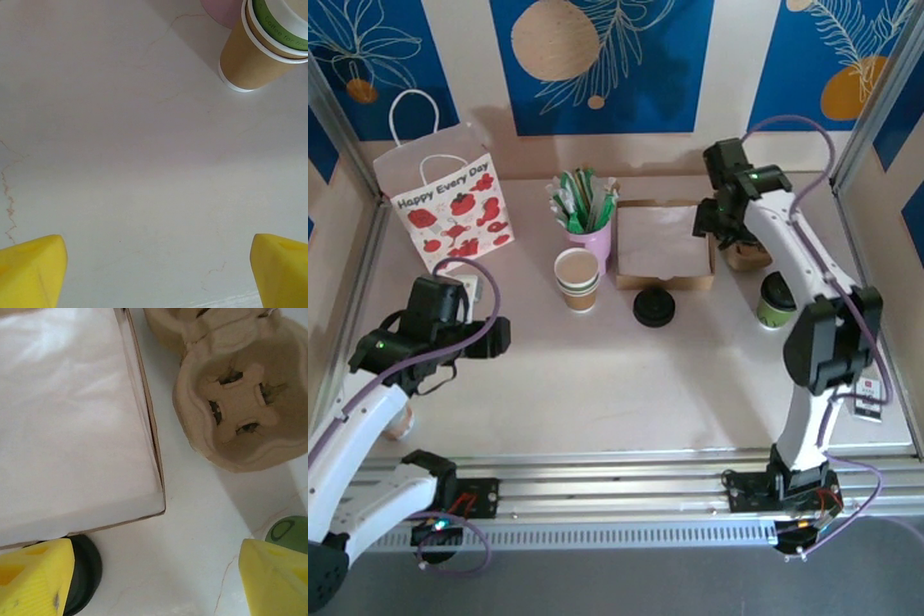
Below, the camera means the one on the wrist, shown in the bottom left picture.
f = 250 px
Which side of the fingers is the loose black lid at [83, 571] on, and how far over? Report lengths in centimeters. Just about 7.1 centimeters left.
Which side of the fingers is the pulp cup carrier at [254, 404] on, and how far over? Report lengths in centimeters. Just about 8.6 centimeters right.
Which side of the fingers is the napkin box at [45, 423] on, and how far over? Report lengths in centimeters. Just about 11.0 centimeters left.
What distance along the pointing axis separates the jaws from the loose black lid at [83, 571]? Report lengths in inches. About 4.0 inches.
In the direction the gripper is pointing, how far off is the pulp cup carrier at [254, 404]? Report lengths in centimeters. Around 15.3 centimeters forward.
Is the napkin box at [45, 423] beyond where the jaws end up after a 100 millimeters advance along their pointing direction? yes
